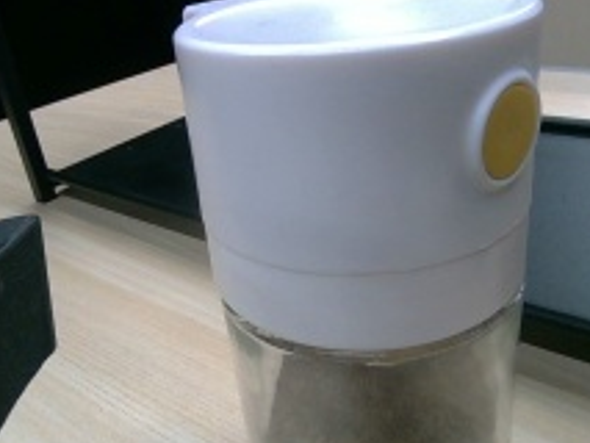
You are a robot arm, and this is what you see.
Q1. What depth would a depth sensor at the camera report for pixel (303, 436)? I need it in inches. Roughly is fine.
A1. About 5 inches.

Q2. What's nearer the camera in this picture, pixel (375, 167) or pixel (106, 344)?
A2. Pixel (375, 167).

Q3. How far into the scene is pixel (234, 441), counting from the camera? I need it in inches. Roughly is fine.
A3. About 8 inches.

